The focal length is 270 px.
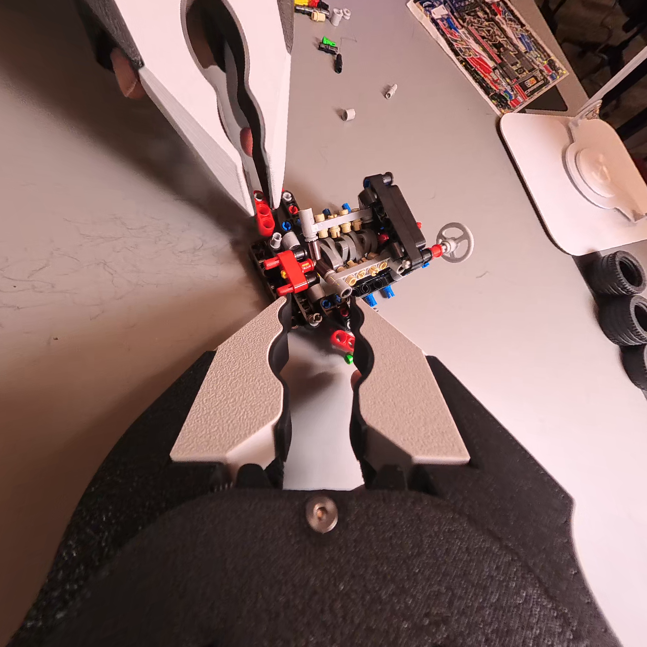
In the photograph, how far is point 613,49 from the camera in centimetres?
183.8

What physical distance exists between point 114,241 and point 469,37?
432mm

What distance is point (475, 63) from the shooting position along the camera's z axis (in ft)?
0.990

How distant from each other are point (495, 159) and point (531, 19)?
303 millimetres

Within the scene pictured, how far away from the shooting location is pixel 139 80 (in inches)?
4.42

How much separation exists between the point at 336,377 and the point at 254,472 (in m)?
0.108

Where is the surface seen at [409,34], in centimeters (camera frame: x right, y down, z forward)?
(8.8, -29.6, 27.8)

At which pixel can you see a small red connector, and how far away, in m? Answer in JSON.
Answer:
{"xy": [342, 339], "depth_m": 0.147}

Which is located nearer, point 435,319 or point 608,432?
point 435,319

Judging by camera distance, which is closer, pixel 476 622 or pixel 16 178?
pixel 476 622

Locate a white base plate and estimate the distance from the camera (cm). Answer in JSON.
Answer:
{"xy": [532, 182], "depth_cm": 27.1}

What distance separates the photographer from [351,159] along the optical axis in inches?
8.33

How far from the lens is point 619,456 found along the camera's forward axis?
0.218 m

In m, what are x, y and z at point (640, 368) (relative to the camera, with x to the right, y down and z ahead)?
(0.277, 0.039, 0.237)

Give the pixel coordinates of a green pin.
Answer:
(348, 358)

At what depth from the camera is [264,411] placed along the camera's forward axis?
0.073 meters

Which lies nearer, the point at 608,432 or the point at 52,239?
the point at 52,239

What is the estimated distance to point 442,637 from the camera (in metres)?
0.037

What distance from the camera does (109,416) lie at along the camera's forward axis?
12.6 cm

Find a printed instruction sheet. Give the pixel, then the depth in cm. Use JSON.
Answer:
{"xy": [490, 49], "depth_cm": 31.9}

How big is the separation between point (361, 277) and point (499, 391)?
0.139 metres
